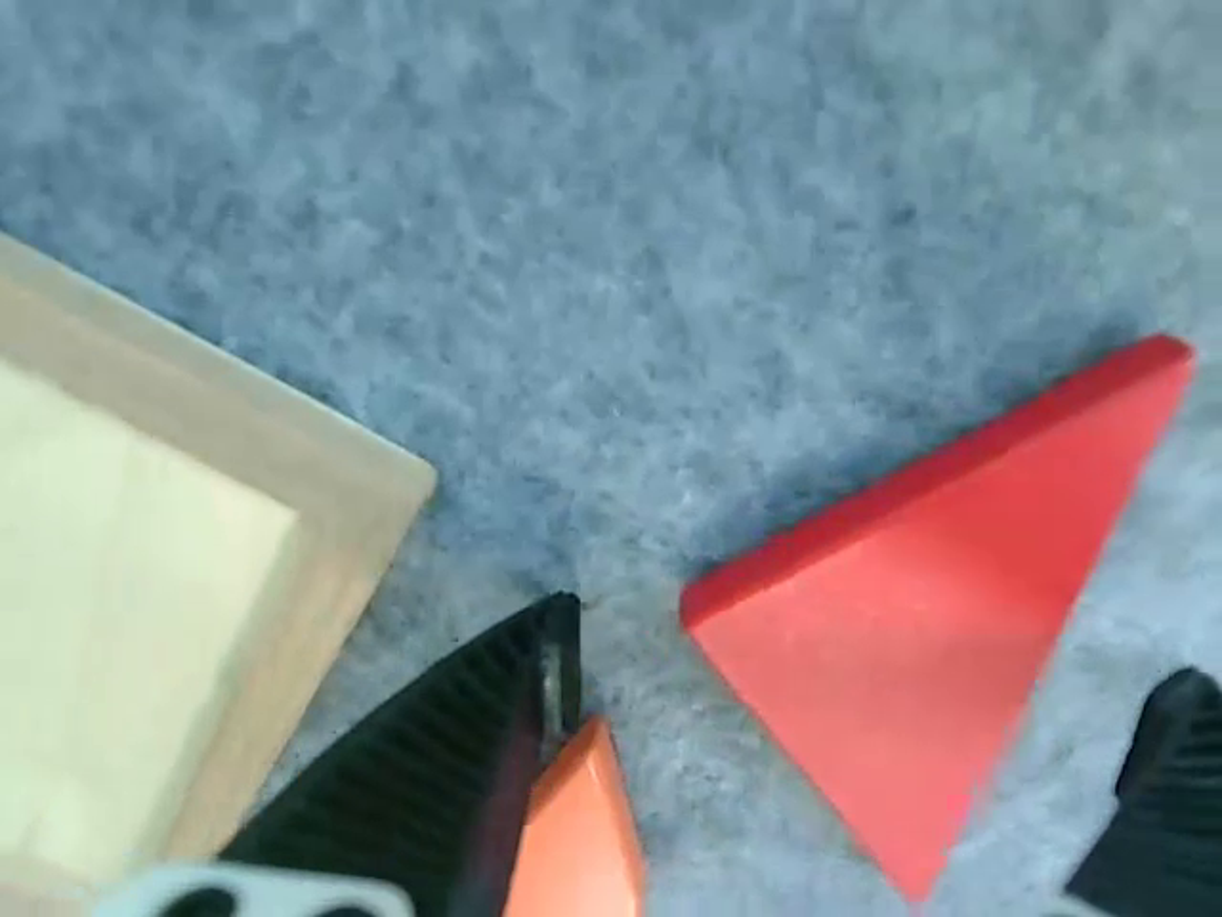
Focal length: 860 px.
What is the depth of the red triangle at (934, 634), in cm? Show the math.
Real size ≈ 5.7 cm
Opposite edges: (789, 754), (1147, 459)
Size in pixels = sqrt((1147 - 789)^2 + (754 - 459)^2) = 464 px
Depth = focal length * real size / size in pixels = 860 * 5.7 / 464 = 10.6 cm
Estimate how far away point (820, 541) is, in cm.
10.6
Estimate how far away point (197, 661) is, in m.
0.128
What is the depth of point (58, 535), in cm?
11.8
